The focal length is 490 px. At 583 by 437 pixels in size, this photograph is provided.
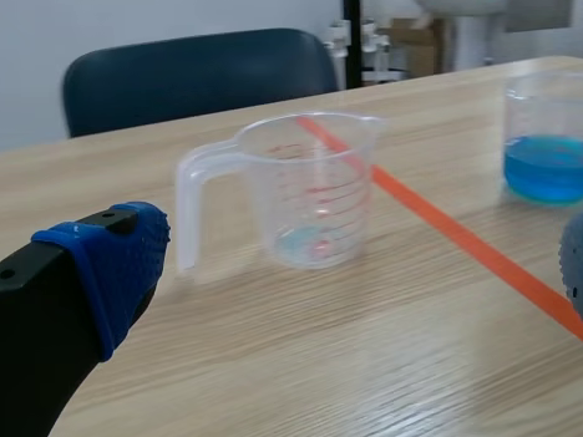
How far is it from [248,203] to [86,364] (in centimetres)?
35.0

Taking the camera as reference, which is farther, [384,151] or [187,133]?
[187,133]

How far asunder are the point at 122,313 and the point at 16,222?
1.320 feet

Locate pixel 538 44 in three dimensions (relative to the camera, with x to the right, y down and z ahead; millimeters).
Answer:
(1286, -908, 2489)

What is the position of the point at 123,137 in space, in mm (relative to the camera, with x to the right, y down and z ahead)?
(-211, -102, 635)

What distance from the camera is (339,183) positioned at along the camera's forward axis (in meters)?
0.300

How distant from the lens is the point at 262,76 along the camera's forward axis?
0.830 metres

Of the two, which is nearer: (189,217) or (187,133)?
(189,217)

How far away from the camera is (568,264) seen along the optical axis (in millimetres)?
104

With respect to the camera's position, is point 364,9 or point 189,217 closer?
point 189,217

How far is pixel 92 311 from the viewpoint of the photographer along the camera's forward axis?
0.090m

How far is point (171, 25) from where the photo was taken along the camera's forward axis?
1.771 m

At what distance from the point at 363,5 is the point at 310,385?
2.230m

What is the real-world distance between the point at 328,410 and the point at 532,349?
116 millimetres

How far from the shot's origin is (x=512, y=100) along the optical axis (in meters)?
0.387

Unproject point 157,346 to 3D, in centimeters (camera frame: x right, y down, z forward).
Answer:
(-7.6, 7.4, 28.3)

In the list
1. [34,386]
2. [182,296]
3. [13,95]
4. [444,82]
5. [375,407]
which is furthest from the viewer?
[13,95]

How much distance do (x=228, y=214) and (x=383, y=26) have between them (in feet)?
7.841

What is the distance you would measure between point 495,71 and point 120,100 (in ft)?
1.954

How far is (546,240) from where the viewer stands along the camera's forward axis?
343 mm

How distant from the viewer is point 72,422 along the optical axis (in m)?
0.240

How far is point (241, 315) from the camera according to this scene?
0.301m

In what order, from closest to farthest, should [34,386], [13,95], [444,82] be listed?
[34,386], [444,82], [13,95]
